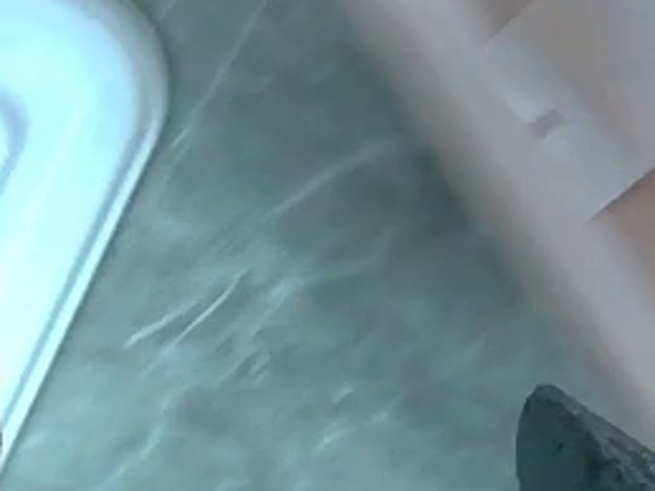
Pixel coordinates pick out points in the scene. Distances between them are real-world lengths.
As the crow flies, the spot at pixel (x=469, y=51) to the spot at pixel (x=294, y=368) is 17 centimetres.
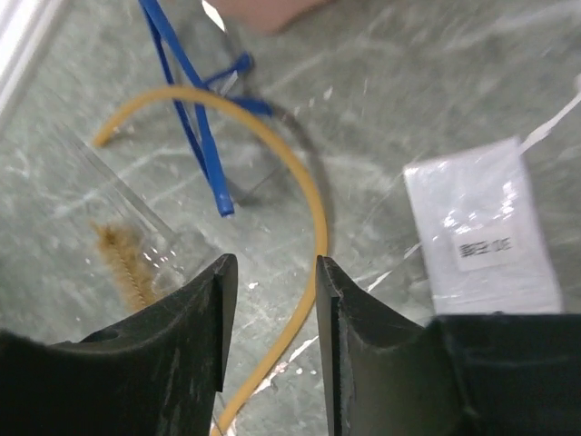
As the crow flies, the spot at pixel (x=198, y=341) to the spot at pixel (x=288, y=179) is 16 centimetres.
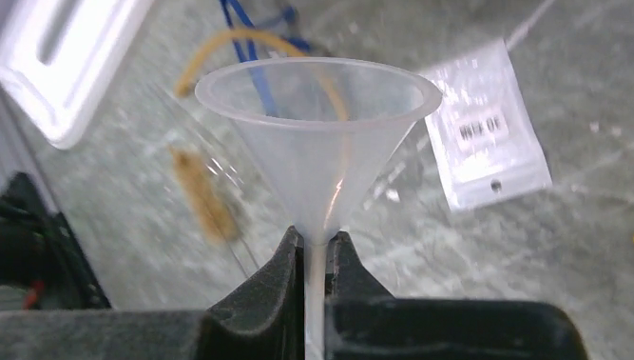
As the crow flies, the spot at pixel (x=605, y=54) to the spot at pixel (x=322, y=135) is 21 centimetres.
